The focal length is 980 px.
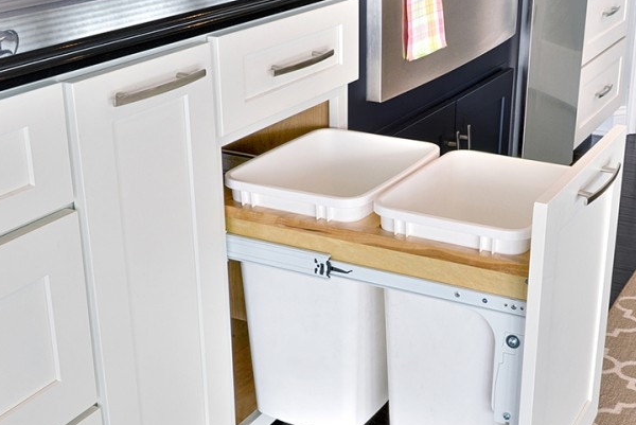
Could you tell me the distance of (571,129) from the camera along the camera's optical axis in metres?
3.20

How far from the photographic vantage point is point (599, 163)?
5.04ft

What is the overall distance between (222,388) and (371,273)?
365 millimetres

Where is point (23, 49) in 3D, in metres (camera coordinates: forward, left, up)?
(1.18, 0.35, 0.19)

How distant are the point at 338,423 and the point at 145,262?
21.5 inches

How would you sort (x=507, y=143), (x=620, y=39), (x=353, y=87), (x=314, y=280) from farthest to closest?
(x=620, y=39) > (x=507, y=143) > (x=353, y=87) > (x=314, y=280)

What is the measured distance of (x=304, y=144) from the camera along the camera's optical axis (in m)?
1.85

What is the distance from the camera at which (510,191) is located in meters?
1.74

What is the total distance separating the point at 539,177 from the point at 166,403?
764 millimetres

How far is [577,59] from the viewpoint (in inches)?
122

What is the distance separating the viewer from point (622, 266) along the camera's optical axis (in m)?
2.76

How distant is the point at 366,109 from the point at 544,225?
30.1 inches

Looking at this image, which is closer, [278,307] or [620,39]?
[278,307]

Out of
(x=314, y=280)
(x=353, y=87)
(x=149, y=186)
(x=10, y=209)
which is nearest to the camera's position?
(x=10, y=209)

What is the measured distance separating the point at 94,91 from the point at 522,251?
0.65m

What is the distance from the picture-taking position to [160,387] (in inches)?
59.2

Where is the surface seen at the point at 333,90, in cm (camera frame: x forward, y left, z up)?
(188, -3, 23)

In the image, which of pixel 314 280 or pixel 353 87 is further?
pixel 353 87

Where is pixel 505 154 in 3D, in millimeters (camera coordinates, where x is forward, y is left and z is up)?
(2786, -536, 167)

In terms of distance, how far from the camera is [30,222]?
122cm

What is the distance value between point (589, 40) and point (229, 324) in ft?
6.67

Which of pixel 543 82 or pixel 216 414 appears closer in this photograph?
pixel 216 414

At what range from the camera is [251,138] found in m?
1.91
